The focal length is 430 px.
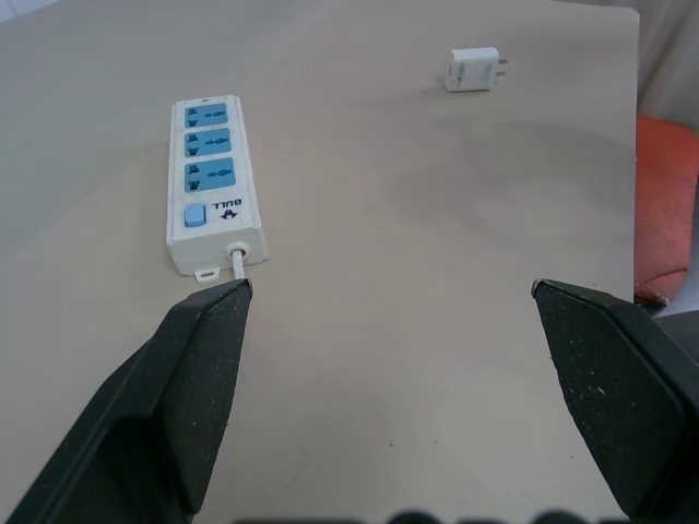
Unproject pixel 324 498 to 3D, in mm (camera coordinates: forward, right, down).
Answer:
(189, -11, 104)

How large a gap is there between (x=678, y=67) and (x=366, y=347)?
3.173ft

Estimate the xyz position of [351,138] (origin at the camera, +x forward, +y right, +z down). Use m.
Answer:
(0.381, 0.001, -0.111)

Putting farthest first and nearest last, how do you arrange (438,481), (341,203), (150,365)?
1. (341,203)
2. (438,481)
3. (150,365)

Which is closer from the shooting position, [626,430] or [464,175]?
[626,430]

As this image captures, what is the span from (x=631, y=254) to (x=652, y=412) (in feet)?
0.89

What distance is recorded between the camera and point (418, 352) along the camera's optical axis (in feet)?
0.78

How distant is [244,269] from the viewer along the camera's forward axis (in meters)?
0.28

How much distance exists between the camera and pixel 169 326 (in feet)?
0.23

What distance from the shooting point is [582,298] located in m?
0.08

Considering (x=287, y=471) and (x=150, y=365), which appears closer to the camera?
(x=150, y=365)

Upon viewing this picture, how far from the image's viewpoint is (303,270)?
281 mm

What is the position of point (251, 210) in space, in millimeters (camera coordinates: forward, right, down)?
(256, -58, -32)

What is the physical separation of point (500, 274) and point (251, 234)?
0.16 meters

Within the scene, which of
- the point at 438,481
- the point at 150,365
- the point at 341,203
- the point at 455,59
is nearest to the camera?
the point at 150,365

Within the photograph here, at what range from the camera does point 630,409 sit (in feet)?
0.22

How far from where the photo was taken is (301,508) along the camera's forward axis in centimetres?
18.6

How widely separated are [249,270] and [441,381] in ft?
0.46

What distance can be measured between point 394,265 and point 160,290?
151 mm

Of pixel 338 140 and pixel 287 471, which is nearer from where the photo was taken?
pixel 287 471

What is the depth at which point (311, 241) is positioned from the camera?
29.7cm

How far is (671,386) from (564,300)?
31 millimetres

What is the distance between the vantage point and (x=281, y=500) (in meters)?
0.19
